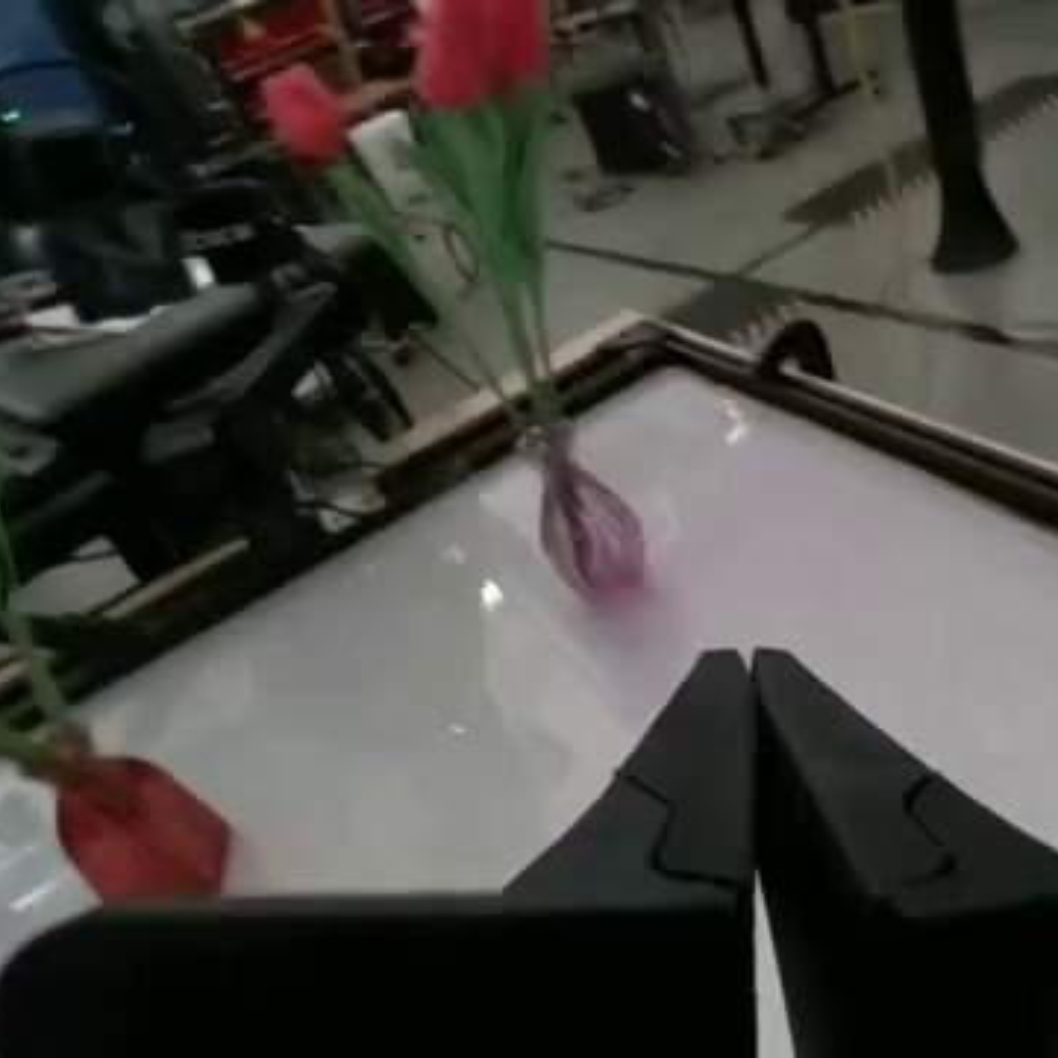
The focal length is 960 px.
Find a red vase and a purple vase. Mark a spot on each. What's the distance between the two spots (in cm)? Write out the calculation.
Red vase: pixel (145, 836), depth ≈ 48.3 cm
Purple vase: pixel (589, 518), depth ≈ 56.7 cm
Offset in the image plane ≈ 27.5 cm
Depth offset = 56.7 − 48.3 = 8.4 cm
Distance = √(offset in the image plane² + depth offset²) = √(27.5² + 8.4²) = 28.8 cm
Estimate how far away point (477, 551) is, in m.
0.714
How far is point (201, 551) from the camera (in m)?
0.825
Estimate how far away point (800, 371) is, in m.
0.766
